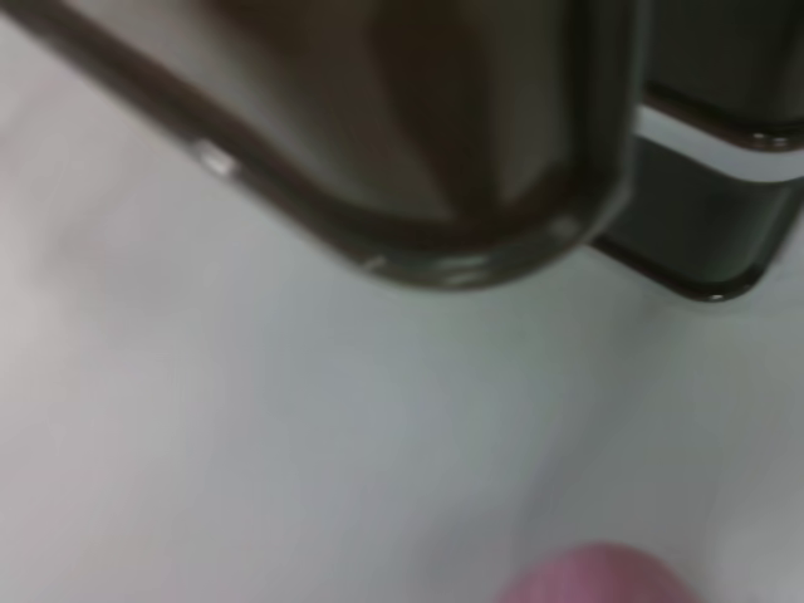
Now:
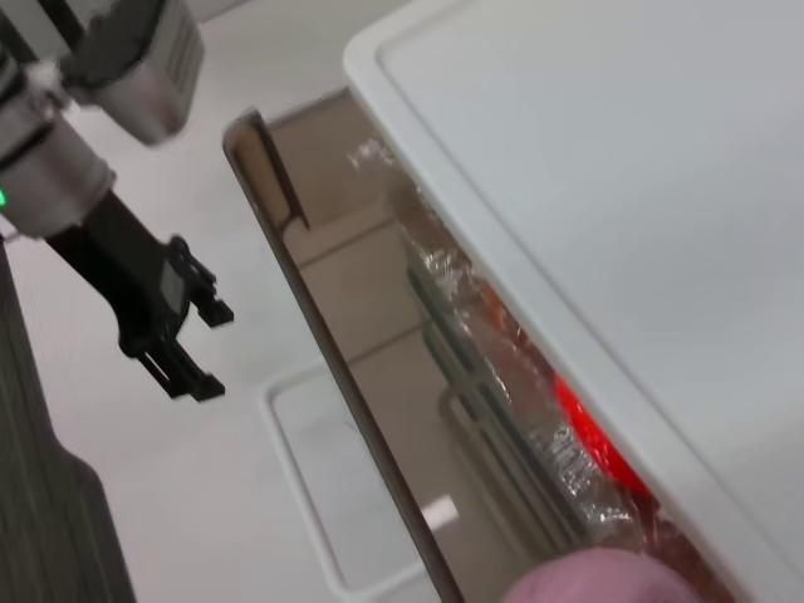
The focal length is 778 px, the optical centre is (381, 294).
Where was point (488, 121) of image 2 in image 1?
out of view
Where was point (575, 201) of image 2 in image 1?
out of view
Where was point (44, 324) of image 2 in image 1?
out of view
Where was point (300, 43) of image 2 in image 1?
out of view
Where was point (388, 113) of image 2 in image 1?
out of view
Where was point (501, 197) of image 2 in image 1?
out of view
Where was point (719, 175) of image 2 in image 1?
out of view
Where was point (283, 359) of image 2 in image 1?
out of view
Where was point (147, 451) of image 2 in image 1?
out of view
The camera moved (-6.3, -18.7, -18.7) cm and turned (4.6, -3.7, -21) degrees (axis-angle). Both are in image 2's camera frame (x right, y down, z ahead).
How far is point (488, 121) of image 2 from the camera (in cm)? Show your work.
Same point in image 1: out of view, so can't triangulate
Depth by eye ≈ 31.3 cm
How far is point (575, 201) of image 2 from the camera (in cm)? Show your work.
Same point in image 1: out of view, so can't triangulate
Depth by eye ≈ 28.7 cm
